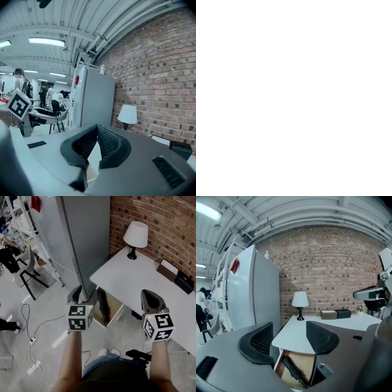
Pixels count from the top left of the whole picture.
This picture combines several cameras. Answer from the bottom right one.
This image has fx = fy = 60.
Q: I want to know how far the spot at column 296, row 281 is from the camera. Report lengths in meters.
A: 0.862 m
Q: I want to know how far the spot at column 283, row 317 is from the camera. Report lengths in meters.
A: 0.921 m
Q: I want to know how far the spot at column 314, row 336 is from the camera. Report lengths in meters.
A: 0.067 m
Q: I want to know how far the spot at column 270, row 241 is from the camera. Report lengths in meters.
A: 0.956 m
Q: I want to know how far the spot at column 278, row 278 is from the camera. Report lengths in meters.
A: 0.841 m
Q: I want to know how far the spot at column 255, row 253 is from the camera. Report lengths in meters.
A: 0.378 m
